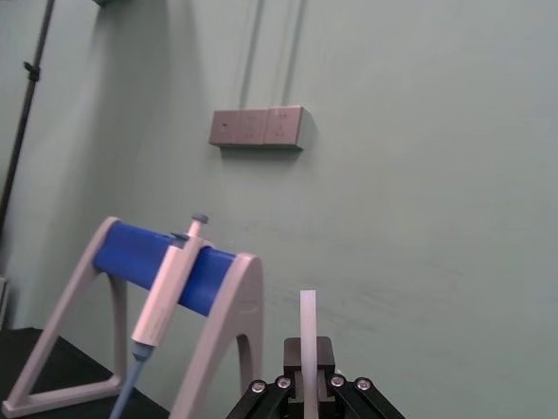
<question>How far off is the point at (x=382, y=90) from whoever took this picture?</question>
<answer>74.6 centimeters</answer>
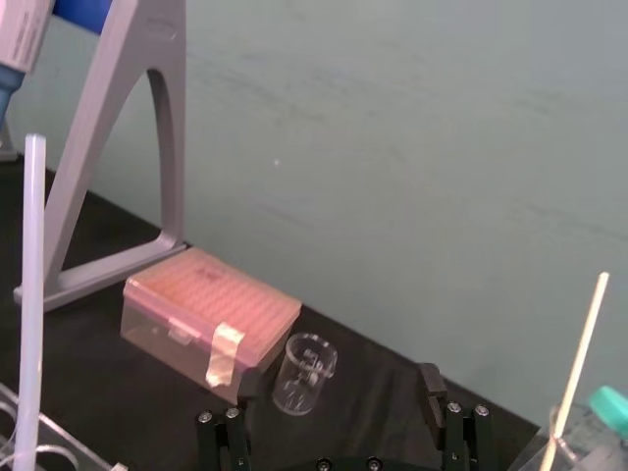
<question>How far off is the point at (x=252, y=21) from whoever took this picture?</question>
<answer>63.8 centimeters</answer>
